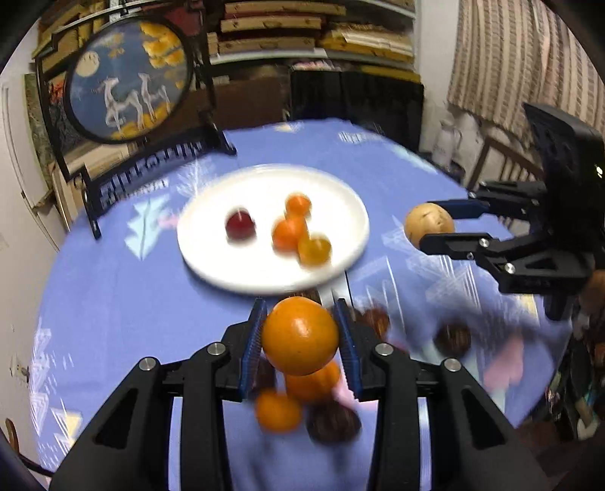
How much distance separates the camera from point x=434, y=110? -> 120.6 centimetres, roughly.
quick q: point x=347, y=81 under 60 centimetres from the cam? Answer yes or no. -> no
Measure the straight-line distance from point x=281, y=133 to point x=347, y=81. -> Best guess: 77.9 centimetres.
